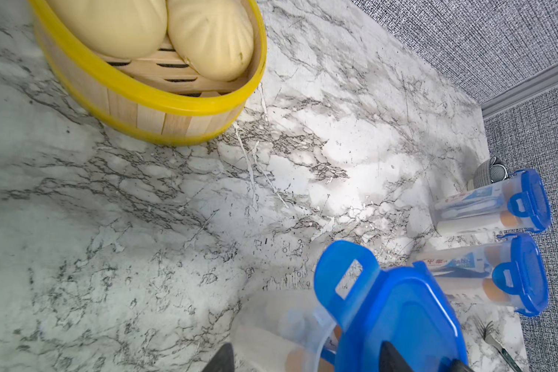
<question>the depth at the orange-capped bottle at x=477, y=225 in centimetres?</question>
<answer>That's 39.7 centimetres.</answer>
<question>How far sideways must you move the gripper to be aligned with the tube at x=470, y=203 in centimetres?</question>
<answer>Something like 27.4 centimetres right.</answer>
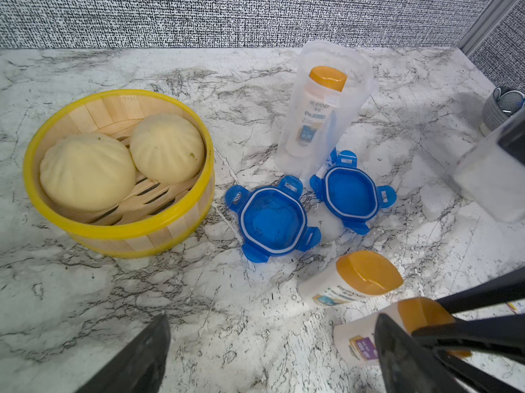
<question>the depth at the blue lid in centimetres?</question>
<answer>That's 28.3 centimetres.</answer>
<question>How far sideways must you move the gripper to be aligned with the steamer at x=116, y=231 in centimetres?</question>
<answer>Something like 12.3 centimetres left.</answer>
